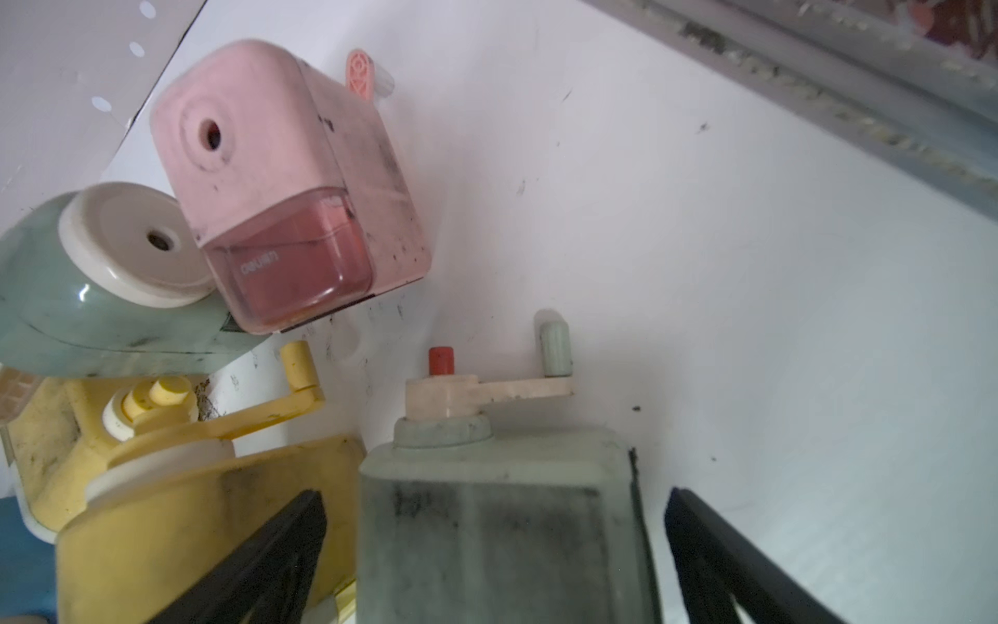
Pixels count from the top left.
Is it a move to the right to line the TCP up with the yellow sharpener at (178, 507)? No.
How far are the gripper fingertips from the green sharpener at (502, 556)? 1.2 centimetres.
